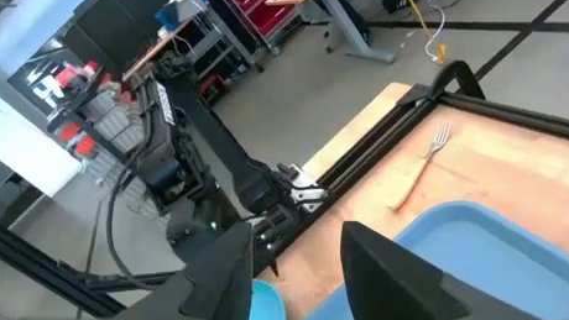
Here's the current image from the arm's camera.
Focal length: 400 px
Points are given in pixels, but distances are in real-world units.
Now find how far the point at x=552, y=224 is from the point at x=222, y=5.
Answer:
The point at x=552, y=224 lies at a distance from the point at x=222, y=5 of about 4.24 meters.
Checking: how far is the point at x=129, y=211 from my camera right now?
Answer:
The distance from the camera to the point at x=129, y=211 is 3.88 meters.
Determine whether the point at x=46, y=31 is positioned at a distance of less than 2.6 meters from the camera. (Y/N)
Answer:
N.
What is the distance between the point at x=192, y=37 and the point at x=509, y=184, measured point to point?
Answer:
A straight line from the point at x=192, y=37 to the point at x=509, y=184 would be 3.96 meters long.
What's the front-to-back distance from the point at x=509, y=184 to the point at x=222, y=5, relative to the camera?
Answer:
Seen from the camera, the point at x=222, y=5 lies further off than the point at x=509, y=184 by about 3.67 meters.
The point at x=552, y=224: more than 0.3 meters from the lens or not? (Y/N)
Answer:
Y.
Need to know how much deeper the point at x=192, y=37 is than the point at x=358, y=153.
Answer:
The extra depth of the point at x=192, y=37 over the point at x=358, y=153 is 3.27 meters.
